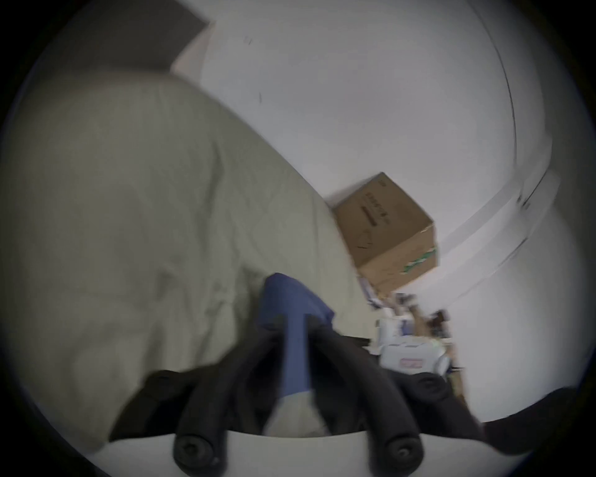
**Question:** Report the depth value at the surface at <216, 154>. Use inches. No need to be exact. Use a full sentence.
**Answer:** The surface at <216, 154> is at a depth of 14 in.

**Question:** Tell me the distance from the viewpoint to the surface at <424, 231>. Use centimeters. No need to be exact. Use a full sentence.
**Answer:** From the viewpoint of this photo, the surface at <424, 231> is 77 cm away.

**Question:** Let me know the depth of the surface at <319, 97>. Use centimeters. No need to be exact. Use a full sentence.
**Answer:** Measured from the camera, the surface at <319, 97> is 80 cm away.

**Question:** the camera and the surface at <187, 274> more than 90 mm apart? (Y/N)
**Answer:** Y

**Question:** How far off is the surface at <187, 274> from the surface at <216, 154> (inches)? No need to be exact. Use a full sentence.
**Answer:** Going straight from the surface at <216, 154> to the surface at <187, 274> covers 12 in.

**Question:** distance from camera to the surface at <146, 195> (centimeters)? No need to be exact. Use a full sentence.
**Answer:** The camera is separated from the surface at <146, 195> by 17 cm.

